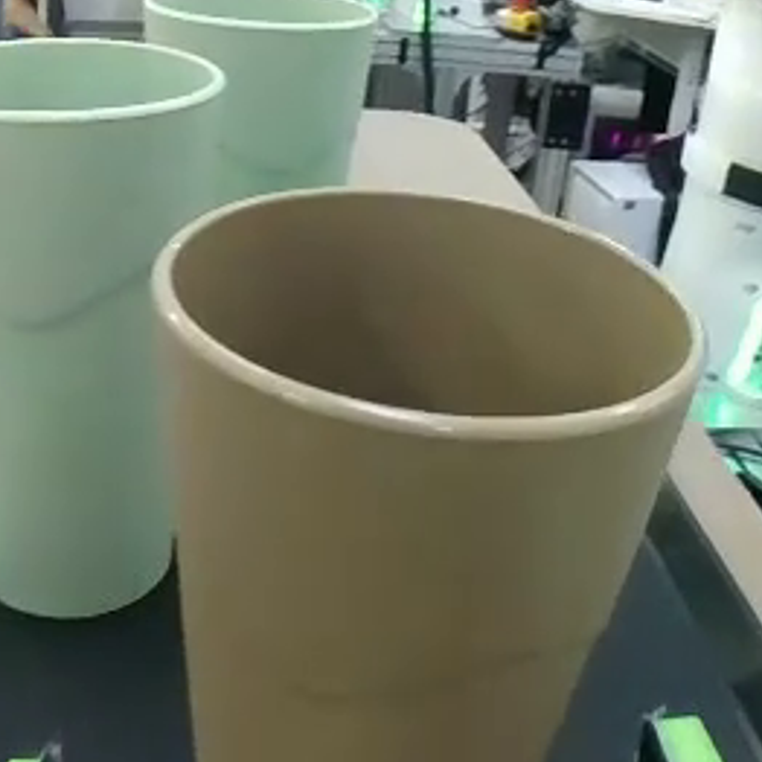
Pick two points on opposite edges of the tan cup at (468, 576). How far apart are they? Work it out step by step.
Actual size ≈ 7.1 cm
Edge pixels: (184, 602), (631, 562)
Size in the image = sqrt((631 - 184)^2 + (602 - 562)^2) = 449 px
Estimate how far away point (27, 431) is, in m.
0.269
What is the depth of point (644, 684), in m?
0.312
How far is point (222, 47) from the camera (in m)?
0.336
